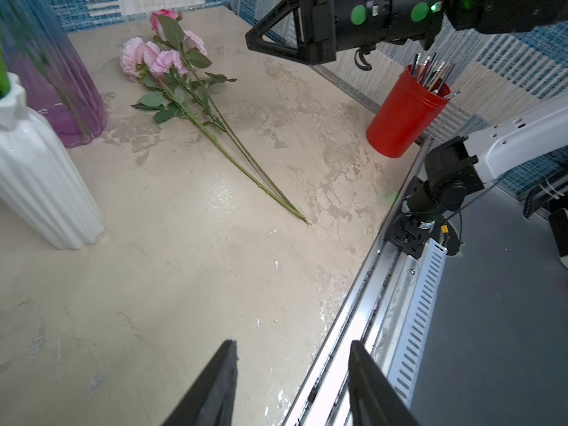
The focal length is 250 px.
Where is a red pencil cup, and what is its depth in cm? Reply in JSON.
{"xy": [412, 106], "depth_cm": 49.5}
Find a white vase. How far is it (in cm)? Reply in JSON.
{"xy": [8, 145], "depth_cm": 18.3}
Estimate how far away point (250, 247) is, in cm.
36.5
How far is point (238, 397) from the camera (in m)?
0.269
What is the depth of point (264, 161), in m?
0.465
